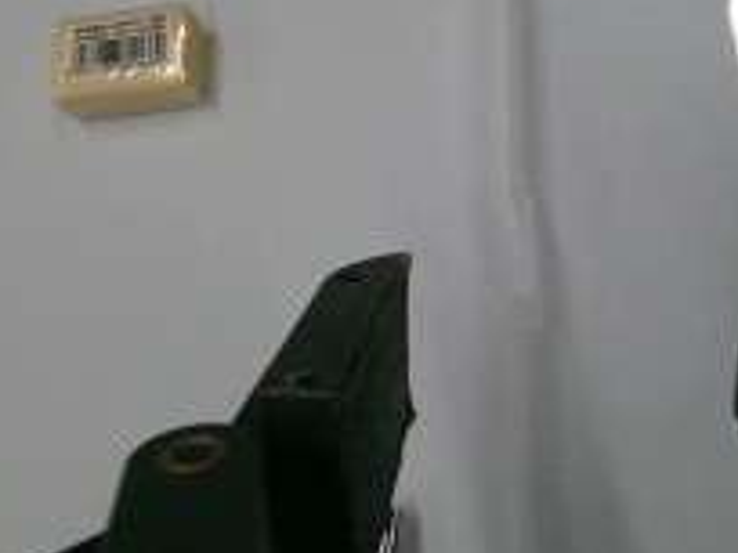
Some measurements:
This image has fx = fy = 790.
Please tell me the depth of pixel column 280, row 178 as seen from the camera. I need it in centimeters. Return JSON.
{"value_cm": 19.3}
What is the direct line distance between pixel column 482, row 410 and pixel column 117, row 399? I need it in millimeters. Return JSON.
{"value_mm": 81}
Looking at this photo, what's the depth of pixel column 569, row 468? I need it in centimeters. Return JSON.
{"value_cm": 15.9}
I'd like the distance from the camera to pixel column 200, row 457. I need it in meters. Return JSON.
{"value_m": 0.072}
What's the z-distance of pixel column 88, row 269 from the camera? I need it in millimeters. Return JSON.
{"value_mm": 197}
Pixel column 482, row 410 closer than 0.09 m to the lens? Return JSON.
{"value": false}
